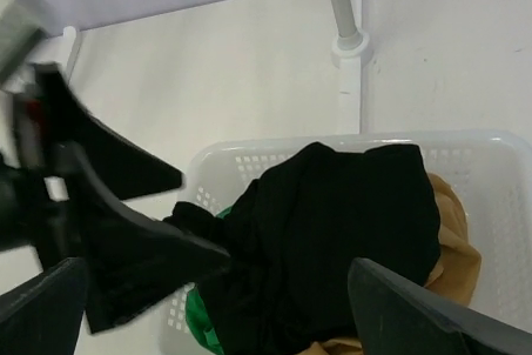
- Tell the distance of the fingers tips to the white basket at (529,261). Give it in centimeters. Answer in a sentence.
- The white basket at (529,261) lies roughly 35.4 cm from the fingertips.
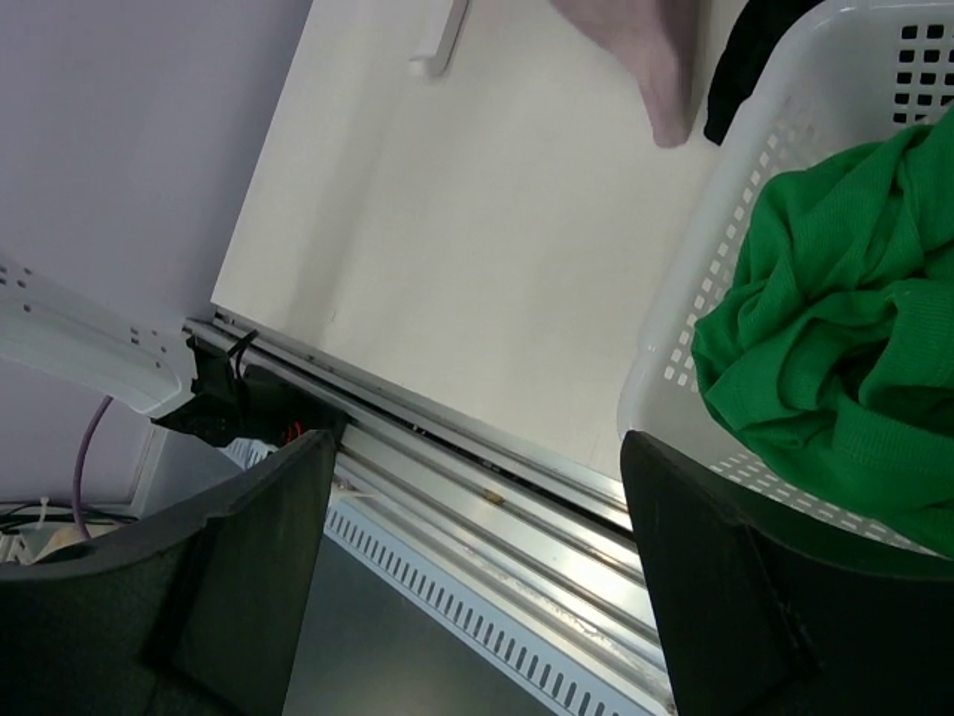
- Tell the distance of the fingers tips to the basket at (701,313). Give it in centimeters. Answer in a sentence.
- The basket at (701,313) lies roughly 21.0 cm from the fingertips.
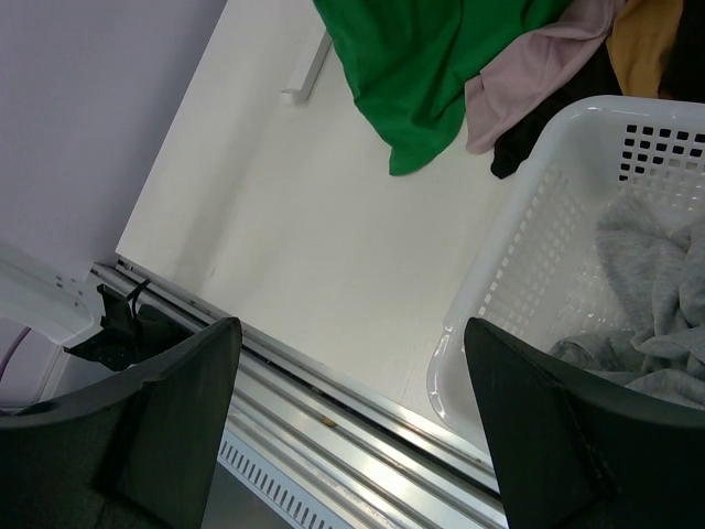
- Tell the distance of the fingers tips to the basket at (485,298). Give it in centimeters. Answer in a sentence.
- The basket at (485,298) lies roughly 20.1 cm from the fingertips.
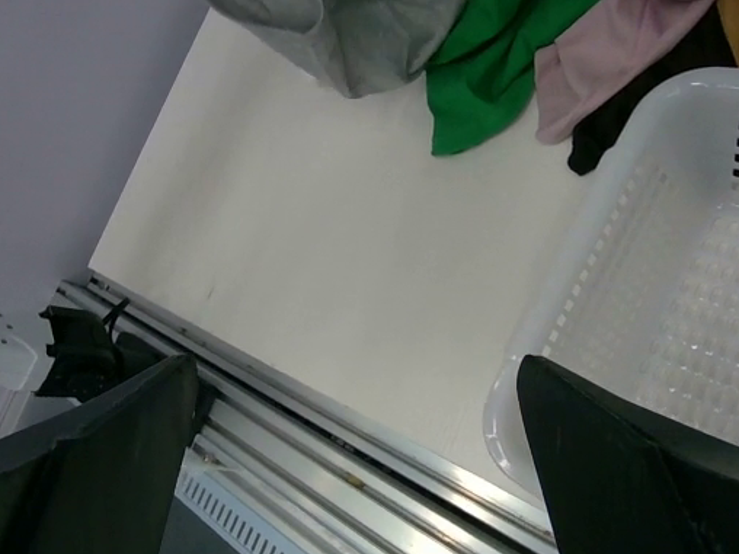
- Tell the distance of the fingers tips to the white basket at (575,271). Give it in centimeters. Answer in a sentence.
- The white basket at (575,271) lies roughly 23.1 cm from the fingertips.
